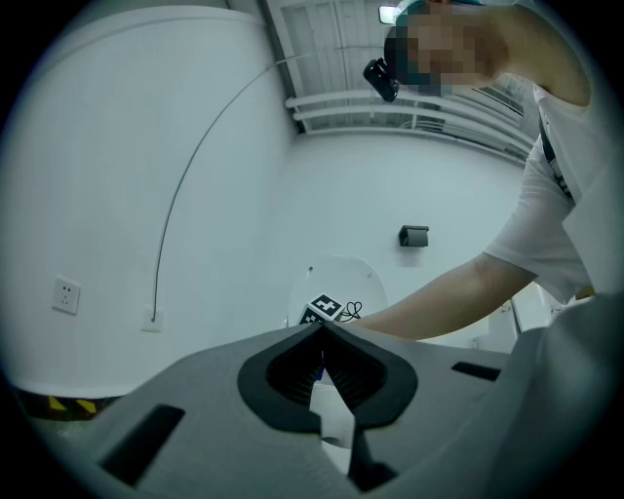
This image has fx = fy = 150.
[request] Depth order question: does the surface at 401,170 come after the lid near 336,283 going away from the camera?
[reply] yes
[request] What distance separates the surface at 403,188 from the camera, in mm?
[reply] 1047 mm
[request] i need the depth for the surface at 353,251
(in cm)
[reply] 92.5 cm
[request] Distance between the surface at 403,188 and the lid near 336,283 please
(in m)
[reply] 1.005 m
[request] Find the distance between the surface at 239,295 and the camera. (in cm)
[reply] 89.8 cm
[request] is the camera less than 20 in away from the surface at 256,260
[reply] no
